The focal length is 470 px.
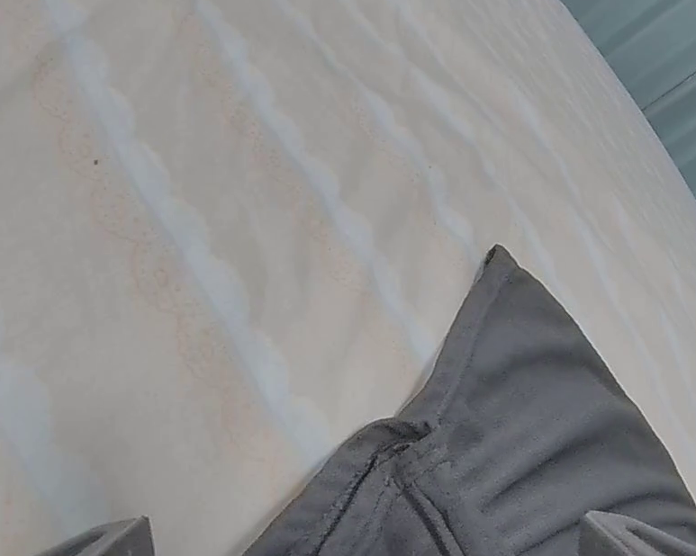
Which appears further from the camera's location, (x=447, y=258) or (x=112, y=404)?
(x=447, y=258)

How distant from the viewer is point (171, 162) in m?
0.177

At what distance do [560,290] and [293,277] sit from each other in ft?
0.704

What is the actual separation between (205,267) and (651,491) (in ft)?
1.035

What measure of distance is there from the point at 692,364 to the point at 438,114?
0.404 meters

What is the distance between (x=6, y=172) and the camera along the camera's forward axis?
0.442 feet

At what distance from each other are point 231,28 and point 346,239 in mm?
136

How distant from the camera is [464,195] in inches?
11.47

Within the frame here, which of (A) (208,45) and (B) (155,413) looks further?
(A) (208,45)

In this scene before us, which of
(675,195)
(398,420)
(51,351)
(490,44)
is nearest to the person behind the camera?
(51,351)

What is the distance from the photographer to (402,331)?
0.212m

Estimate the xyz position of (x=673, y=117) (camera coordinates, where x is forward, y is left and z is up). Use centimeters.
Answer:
(124.4, -101.7, 51.6)

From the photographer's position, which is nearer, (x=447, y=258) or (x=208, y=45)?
(x=208, y=45)

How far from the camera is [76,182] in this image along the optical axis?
0.150 m

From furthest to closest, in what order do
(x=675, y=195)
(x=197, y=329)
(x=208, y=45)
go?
(x=675, y=195), (x=208, y=45), (x=197, y=329)

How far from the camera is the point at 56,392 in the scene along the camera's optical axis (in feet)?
0.391

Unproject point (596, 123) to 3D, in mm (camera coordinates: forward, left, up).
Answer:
(633, -371, 235)

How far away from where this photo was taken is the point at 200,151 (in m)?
0.188

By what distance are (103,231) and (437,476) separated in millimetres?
155

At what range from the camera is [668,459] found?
0.957 feet

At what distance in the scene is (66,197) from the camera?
0.475 ft

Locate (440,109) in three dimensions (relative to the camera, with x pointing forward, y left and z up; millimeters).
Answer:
(327, -67, 123)

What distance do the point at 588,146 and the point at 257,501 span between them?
566mm
